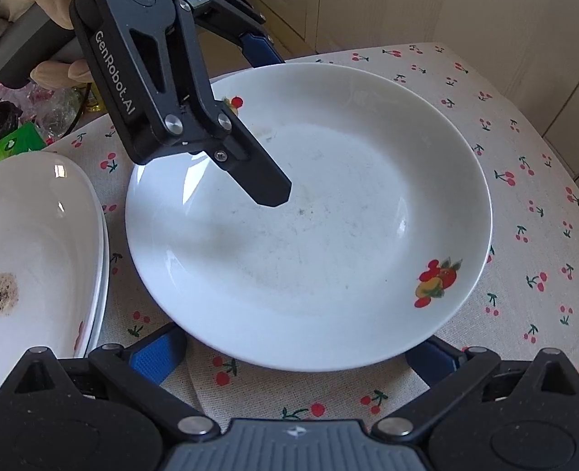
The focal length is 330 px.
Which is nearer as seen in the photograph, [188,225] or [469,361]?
[469,361]

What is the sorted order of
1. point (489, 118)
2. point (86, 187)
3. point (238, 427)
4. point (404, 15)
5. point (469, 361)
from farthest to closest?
1. point (404, 15)
2. point (489, 118)
3. point (86, 187)
4. point (469, 361)
5. point (238, 427)

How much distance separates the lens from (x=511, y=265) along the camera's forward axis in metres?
0.17

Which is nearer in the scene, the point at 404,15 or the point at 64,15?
the point at 64,15

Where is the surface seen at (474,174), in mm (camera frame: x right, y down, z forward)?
(97, -33, 157)

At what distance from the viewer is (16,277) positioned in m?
0.16

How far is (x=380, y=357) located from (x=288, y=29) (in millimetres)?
1285

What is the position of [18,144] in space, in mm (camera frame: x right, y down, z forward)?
(-569, -197, 523)

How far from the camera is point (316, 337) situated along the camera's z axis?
12.6 centimetres

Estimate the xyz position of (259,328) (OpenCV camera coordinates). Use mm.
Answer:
(-12, 36, 130)

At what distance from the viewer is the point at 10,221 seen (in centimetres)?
16.8

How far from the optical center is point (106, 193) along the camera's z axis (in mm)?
190

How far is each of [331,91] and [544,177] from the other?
16.9 cm

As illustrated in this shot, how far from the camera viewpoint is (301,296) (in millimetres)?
159

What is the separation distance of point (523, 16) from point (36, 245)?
0.62 m

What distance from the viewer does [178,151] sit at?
4.03 inches

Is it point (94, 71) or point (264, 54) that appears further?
point (264, 54)

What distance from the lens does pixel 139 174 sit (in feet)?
0.51

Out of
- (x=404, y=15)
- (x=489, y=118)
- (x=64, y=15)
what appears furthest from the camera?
(x=404, y=15)

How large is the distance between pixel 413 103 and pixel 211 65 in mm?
1166

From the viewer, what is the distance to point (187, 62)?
4.29 inches

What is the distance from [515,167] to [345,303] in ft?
0.54

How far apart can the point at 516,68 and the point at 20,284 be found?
0.64 meters
